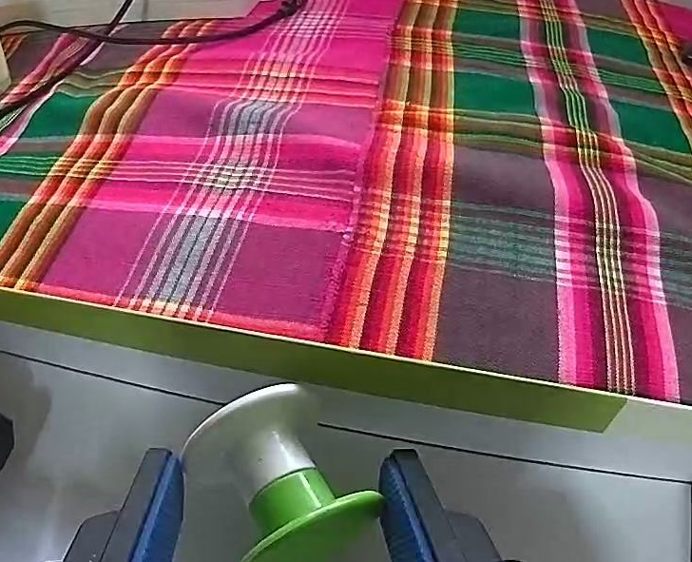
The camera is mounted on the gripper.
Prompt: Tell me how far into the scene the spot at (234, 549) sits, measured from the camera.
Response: 4.9 inches

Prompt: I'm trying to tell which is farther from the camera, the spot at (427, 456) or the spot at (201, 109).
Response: The spot at (201, 109)

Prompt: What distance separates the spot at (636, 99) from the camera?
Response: 9.9 inches

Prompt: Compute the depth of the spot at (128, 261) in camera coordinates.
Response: 7.3 inches

